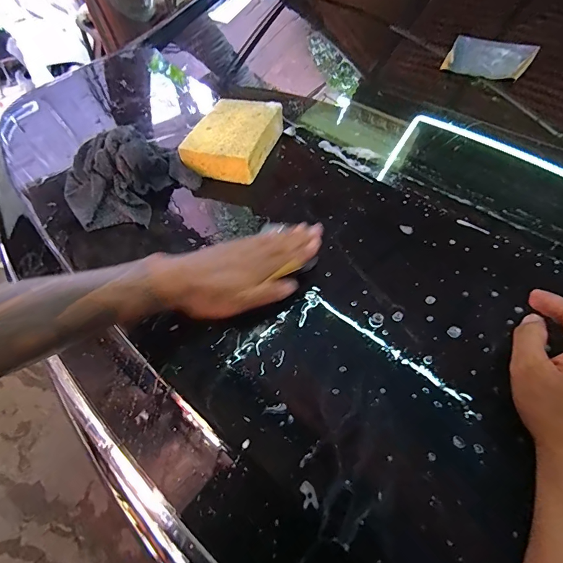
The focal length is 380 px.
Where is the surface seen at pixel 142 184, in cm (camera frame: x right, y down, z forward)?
(-19.3, -13.6, 53.2)

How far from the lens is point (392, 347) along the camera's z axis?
1.228ft

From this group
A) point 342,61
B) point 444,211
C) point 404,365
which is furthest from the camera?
point 342,61

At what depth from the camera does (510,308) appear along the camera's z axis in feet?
1.309

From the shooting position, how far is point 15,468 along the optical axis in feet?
4.692

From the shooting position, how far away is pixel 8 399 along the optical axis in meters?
1.580

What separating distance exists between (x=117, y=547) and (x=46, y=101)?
1.493 meters

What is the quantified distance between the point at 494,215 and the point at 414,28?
1696mm

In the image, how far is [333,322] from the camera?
389 millimetres

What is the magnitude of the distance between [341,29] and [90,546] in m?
2.075

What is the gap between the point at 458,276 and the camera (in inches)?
16.79

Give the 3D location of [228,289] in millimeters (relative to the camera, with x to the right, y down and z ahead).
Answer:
(-53, 8, 382)

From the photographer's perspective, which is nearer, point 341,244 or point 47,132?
point 341,244

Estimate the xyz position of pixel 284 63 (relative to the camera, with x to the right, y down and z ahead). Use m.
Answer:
(0.016, -1.046, 1.835)

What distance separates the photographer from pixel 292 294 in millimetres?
405

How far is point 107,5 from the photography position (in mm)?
1656

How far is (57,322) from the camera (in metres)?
0.328

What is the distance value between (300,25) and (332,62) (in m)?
0.428

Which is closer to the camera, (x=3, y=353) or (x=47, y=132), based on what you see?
(x=3, y=353)

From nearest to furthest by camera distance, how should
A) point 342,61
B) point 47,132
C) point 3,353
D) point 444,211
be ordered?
1. point 3,353
2. point 444,211
3. point 47,132
4. point 342,61

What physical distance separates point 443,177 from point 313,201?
189 millimetres

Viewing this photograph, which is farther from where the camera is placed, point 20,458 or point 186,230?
point 20,458

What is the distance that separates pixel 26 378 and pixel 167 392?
167.2 cm
